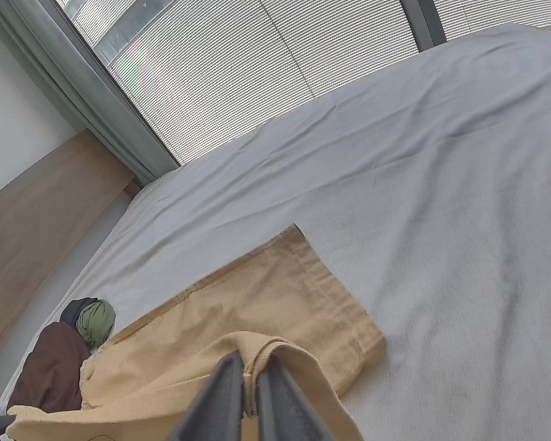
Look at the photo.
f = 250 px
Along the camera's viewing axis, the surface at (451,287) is 21.3 cm out.
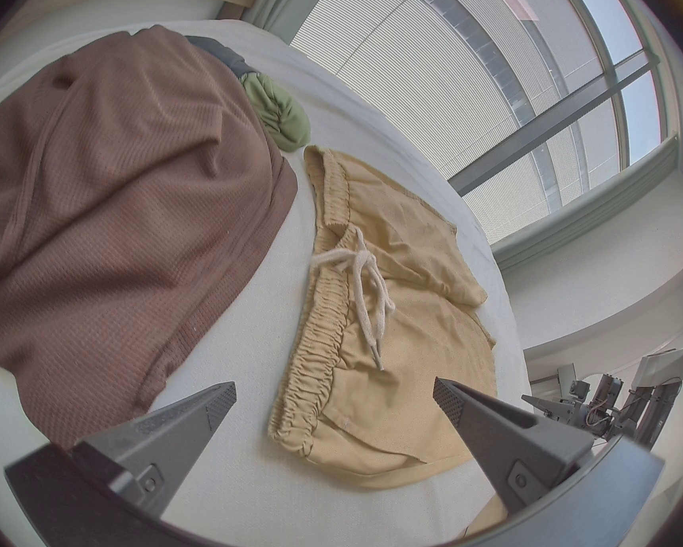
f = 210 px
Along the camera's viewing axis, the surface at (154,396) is 6.5 cm out.
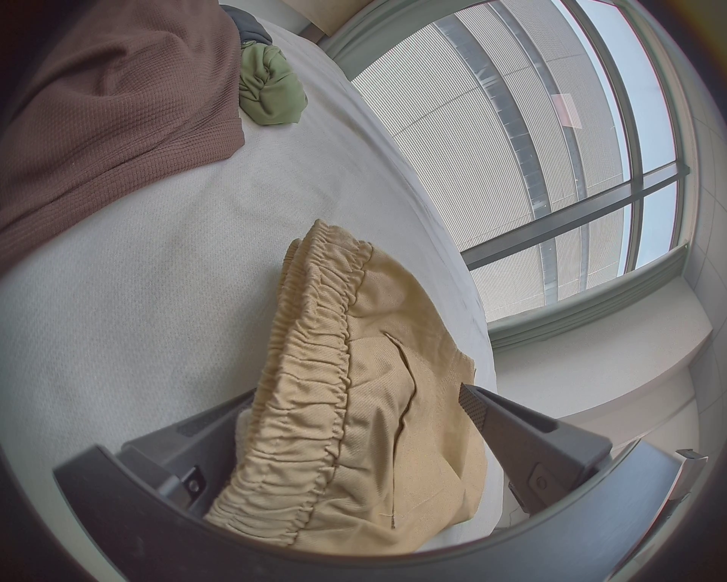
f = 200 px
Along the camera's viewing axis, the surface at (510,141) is 77.8 cm out.
